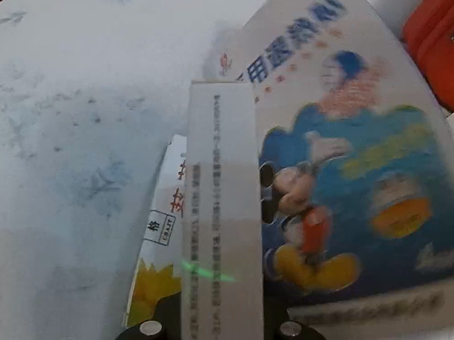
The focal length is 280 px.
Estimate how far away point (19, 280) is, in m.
0.109
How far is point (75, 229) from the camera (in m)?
0.126
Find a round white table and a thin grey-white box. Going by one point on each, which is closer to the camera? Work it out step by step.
Round white table: pixel (16, 170), depth ≈ 12.7 cm
Thin grey-white box: pixel (221, 238), depth ≈ 6.6 cm
Depths: 6.6 < 12.7
Answer: thin grey-white box
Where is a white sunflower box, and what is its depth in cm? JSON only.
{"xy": [157, 242], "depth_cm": 13.4}
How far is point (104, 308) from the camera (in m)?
0.116
